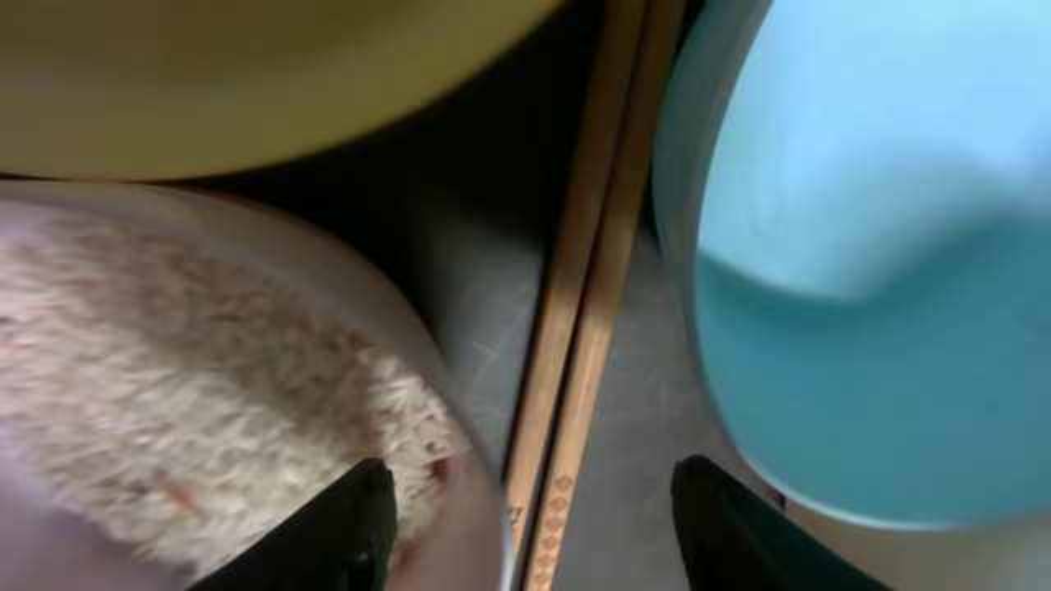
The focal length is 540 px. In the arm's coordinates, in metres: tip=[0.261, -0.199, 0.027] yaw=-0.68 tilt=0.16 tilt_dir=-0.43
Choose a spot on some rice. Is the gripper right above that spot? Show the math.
Rice: at (148, 440)
Spot straight below the gripper: (503, 380)
Offset right in the picture ≈ -0.077 m
Offset up in the picture ≈ -0.006 m
Picture right, in the arm's axes = (cos(yaw), sin(yaw)) = (cos(-0.68), sin(-0.68)) = (0.778, -0.629)
Picture up, in the arm's axes = (-sin(yaw), cos(yaw)) = (0.629, 0.778)
Move = offset right * picture right + offset up * picture up = -0.077 * (0.778, -0.629) + (-0.006) * (0.629, 0.778) = (-0.064, 0.044) m
Target = tip + move = (0.261, -0.199) + (-0.064, 0.044) = (0.197, -0.155) m
Length of the move = sqrt((-0.064)^2 + 0.044^2) = 0.078 m
Lined up (within 0.02 m)? 0.078 >= 0.02, so no
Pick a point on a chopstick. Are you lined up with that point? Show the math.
Chopstick: at (608, 271)
Spot straight below the gripper: (503, 380)
Offset right in the picture ≈ 0.022 m
Offset up in the picture ≈ 0.028 m
Picture right, in the arm's axes = (cos(yaw), sin(yaw)) = (cos(-0.68), sin(-0.68)) = (0.778, -0.629)
Picture up, in the arm's axes = (-sin(yaw), cos(yaw)) = (0.629, 0.778)
Move = offset right * picture right + offset up * picture up = 0.022 * (0.778, -0.629) + 0.028 * (0.629, 0.778) = (0.035, 0.008) m
Target = tip + move = (0.261, -0.199) + (0.035, 0.008) = (0.296, -0.191) m
Length of the move = sqrt(0.035^2 + 0.008^2) = 0.036 m
Lined up (within 0.02 m)? 0.036 >= 0.02, so no
